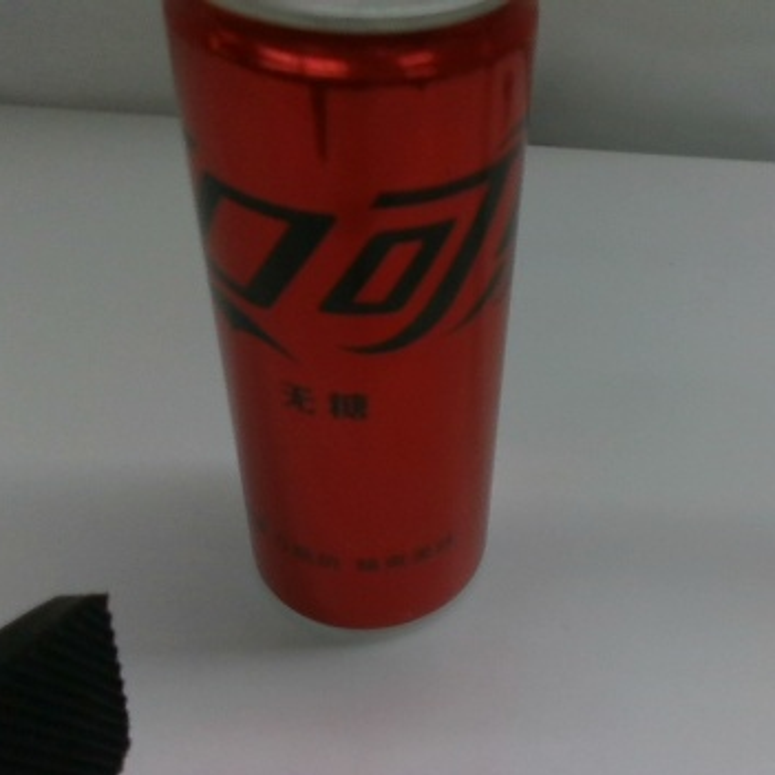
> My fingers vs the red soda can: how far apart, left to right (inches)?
left 1.0
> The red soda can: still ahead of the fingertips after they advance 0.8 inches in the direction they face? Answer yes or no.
Yes
